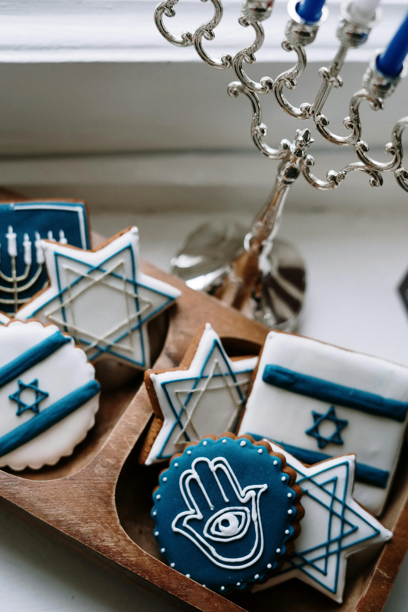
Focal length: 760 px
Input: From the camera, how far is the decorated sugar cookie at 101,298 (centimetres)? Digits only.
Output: 40.0
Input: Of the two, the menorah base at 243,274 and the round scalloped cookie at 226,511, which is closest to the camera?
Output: round scalloped cookie
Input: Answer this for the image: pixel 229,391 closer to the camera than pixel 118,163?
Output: Yes
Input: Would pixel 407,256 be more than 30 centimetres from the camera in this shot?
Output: Yes
